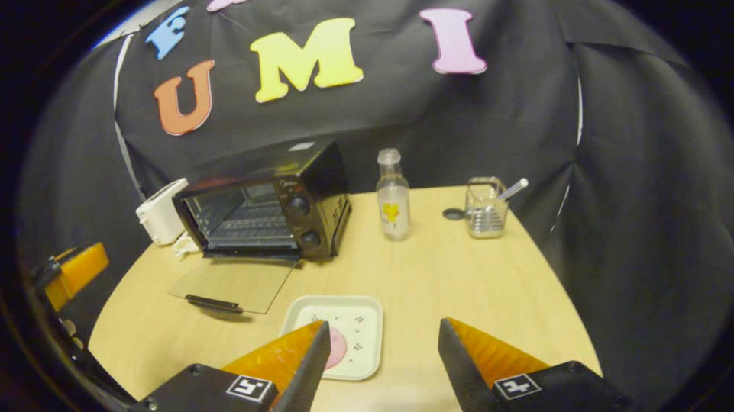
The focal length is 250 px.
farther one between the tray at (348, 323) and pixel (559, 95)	pixel (559, 95)
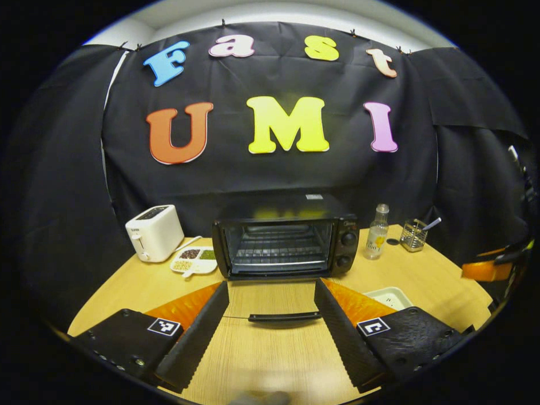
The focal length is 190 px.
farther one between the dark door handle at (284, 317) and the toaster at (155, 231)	the toaster
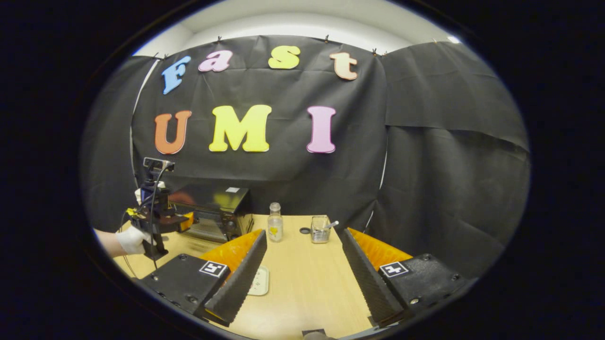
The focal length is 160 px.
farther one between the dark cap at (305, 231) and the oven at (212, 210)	the dark cap
